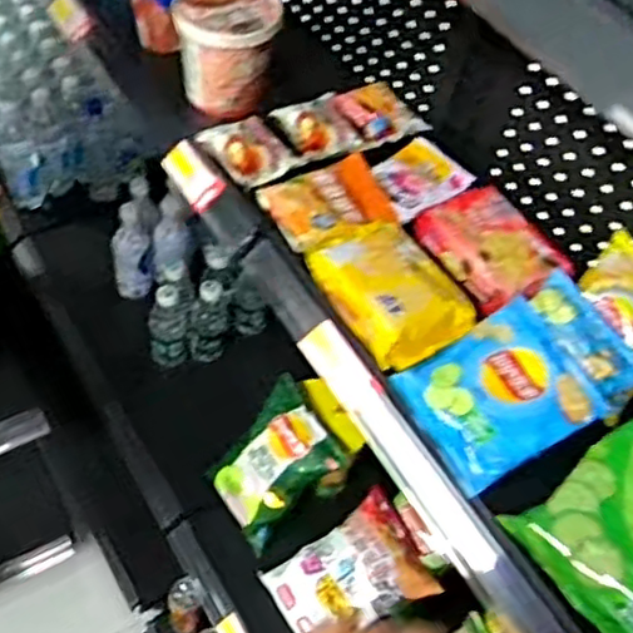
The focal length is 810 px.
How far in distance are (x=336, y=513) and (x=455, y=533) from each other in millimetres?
614

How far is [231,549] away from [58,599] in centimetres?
51.6

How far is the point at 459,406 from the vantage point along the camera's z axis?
27.71 inches

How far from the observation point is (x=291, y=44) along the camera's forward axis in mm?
1125

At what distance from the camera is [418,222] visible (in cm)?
84.5

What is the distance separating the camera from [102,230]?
1641 millimetres

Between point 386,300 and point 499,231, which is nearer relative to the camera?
point 386,300

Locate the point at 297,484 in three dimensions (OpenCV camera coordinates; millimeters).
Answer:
(-27, 246, 1173)

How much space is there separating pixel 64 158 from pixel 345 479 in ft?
2.858

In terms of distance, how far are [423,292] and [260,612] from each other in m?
0.628

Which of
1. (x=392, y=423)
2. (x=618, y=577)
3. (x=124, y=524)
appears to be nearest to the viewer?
(x=618, y=577)

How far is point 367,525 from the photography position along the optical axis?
1140mm

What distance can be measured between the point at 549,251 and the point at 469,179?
0.447ft

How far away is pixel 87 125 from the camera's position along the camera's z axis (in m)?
1.582

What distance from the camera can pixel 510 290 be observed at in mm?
774

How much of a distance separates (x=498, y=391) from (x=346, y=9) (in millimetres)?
558

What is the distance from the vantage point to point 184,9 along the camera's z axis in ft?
2.972

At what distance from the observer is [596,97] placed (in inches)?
16.05

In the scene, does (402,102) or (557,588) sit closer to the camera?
(557,588)

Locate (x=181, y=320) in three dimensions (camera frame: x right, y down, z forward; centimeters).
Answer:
(-23.3, 0.6, 138.5)

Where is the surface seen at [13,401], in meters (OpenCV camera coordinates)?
(-0.504, 0.141, 1.309)

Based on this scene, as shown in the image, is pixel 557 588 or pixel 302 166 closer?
pixel 557 588

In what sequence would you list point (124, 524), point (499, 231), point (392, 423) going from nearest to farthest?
point (392, 423)
point (499, 231)
point (124, 524)
